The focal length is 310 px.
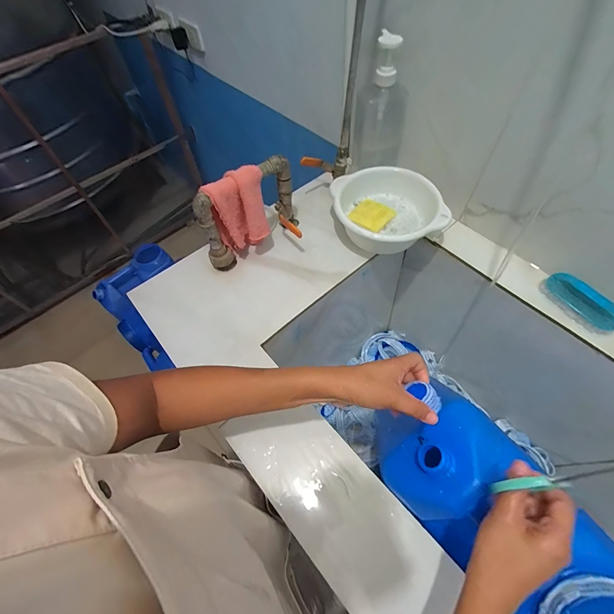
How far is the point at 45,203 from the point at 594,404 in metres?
1.841

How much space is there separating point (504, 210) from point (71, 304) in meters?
1.872

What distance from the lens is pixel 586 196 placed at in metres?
0.467

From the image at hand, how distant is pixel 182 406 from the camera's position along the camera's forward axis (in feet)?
1.086

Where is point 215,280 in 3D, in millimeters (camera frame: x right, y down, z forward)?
(-178, -52, 605)

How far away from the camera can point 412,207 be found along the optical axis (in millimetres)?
651

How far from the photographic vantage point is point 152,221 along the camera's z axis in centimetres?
184.7

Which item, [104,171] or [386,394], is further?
[104,171]

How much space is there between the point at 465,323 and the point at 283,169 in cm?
60.1

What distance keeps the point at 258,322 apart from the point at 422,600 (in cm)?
42.8

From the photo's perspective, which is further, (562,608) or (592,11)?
(592,11)

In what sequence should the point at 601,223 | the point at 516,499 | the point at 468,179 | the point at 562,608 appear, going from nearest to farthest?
the point at 516,499 < the point at 562,608 < the point at 601,223 < the point at 468,179

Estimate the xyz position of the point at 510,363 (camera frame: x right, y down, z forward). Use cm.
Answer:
(49.8, 13.7, 75.9)

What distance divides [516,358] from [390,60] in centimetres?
68.7

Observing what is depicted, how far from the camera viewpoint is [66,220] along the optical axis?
4.405 ft

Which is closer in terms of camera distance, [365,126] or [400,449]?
[400,449]

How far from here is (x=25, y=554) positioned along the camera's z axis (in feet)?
0.497

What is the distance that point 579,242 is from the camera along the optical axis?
504 mm

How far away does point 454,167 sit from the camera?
605 millimetres

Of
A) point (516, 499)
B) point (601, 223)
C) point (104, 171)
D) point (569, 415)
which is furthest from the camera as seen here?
point (104, 171)

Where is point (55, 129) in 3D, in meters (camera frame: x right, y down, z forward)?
(-0.883, -0.624, 1.087)

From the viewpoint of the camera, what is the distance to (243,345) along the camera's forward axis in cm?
54.4

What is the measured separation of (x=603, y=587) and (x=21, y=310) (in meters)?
2.071
